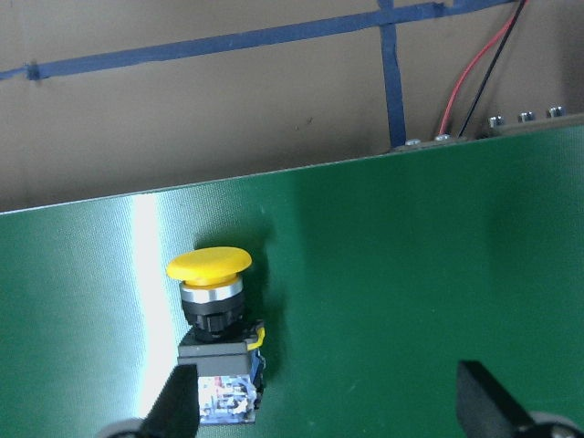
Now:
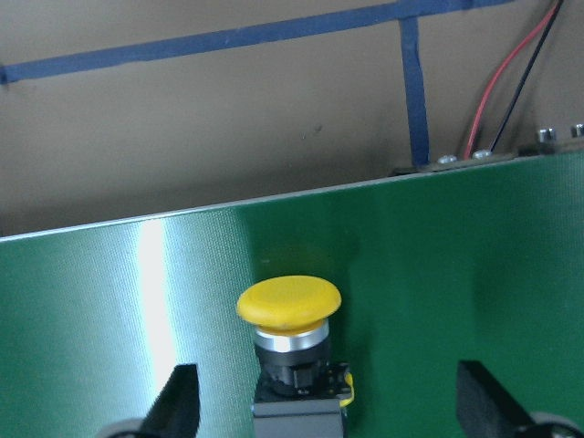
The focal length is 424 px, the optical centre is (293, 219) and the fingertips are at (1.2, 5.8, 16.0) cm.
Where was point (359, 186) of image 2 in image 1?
[338, 164]
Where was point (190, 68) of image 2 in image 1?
[198, 67]
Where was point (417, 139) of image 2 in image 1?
[395, 129]
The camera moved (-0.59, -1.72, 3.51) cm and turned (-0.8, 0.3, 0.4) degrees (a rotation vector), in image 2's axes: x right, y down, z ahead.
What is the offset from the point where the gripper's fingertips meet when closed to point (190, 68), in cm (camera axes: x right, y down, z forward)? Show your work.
Match in image 1: (198, 67)
Lens distortion: small
Corrected for the turn = (198, 67) rotated by (0.8, -0.3, -0.4) degrees = (194, 61)
Shift in y = 61 - 68 = -7 px, too small to triangulate
Depth by eye: about 24.3 cm
Right of the camera = (x - centre x) * depth / focal length = (190 - 293) * 24.3 / 424 = -5.9 cm
Down from the camera = (y - centre y) * depth / focal length = (68 - 219) * 24.3 / 424 = -8.7 cm
From the fingertips = (right, down, depth) - fingertips = (-5.9, -8.7, 24.3) - (1.2, 5.8, 16.0) = (-7.1, -14.5, 8.3) cm
Between the fingers? no
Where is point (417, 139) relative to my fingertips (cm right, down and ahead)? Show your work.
Match in image 1: (395, 129)
Lens distortion: small
Corrected for the turn = (395, 129) rotated by (0.8, -0.3, -0.4) degrees = (392, 122)
Shift in x = 392 - 417 = -25 px
Pixels from centre = 392 - 293 = 99 px
Depth = (focal length * move right - pixels from centre * move ahead) / shift = (424 * (-0.59) - 99 * 3.51) / (-25) = (-250.16 - 347.49) / (-25) = -597.65 / (-25) = 23.9 cm
Right of the camera = (x - centre x) * depth / focal length = (417 - 293) * 23.9 / 424 = 7.0 cm
Down from the camera = (y - centre y) * depth / focal length = (139 - 219) * 23.9 / 424 = -4.5 cm
From the fingertips = (right, down, depth) - fingertips = (7.0, -4.5, 23.9) - (1.2, 5.8, 16.0) = (5.8, -10.3, 7.9) cm
Between the fingers? no
